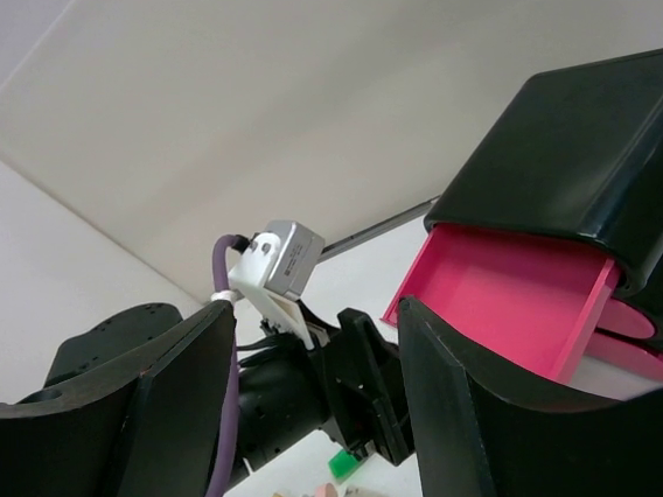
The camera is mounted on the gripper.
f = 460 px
Which object, the spot at (416, 389) or the spot at (623, 390), has more distance to the camera?
=> the spot at (623, 390)
What's the straight distance from the spot at (633, 375) over to the spot at (473, 419)? Use cm. Round it.
=> about 40 centimeters
What's the distance to the spot at (35, 293) from the camera position? Use cm. Round it.
=> about 83 centimeters
If I'm looking through this camera, how far away is the spot at (625, 173)? Use cm. Round it.
=> about 30 centimeters
Guess how far the spot at (608, 386) is from the lens. Use cm. Round it.
=> about 39 centimeters
Is the spot at (473, 419) further back in the scene than the spot at (633, 375)?
=> no
If you stretched a string from the spot at (416, 389) straight to the spot at (625, 173), how long would it be? Use cm. Round it.
=> about 26 centimeters
